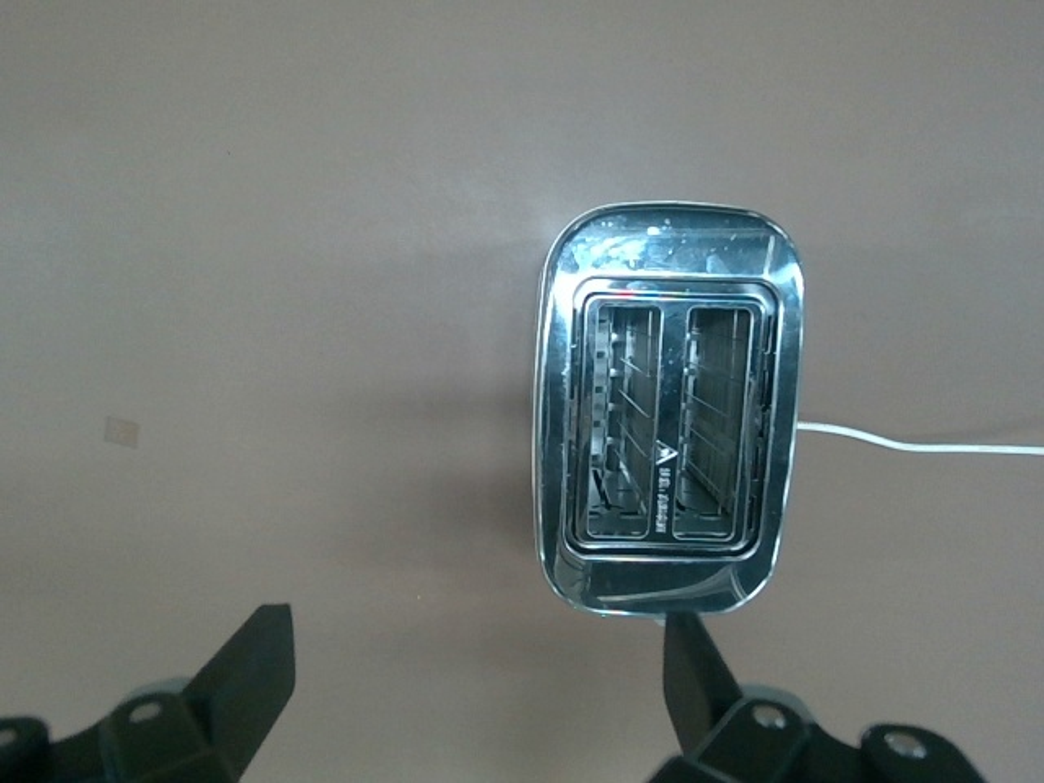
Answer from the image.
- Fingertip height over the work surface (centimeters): 39.2
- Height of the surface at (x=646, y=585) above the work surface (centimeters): 17.9
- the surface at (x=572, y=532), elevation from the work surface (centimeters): 17.7
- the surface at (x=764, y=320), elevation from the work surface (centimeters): 18.1
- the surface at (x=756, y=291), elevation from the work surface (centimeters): 18.3
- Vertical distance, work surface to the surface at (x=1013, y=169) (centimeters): 0.0
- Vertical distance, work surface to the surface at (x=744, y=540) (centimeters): 17.8
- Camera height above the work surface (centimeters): 54.5
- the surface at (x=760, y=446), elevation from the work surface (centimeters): 17.8
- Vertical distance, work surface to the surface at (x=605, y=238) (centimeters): 17.9
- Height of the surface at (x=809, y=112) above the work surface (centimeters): 0.0
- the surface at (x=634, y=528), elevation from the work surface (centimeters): 16.9
